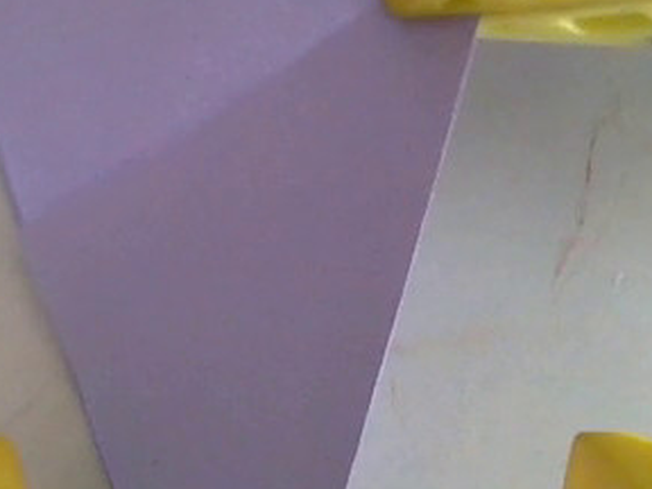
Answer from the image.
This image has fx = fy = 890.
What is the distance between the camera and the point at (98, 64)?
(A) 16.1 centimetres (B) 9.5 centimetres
A
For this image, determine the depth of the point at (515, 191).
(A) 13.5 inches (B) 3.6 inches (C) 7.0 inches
C
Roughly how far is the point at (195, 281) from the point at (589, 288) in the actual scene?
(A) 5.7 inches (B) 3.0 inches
B
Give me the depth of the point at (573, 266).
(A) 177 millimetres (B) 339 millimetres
A
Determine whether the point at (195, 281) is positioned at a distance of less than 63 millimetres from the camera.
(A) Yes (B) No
B
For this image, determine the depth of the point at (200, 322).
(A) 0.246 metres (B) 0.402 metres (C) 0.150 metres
C
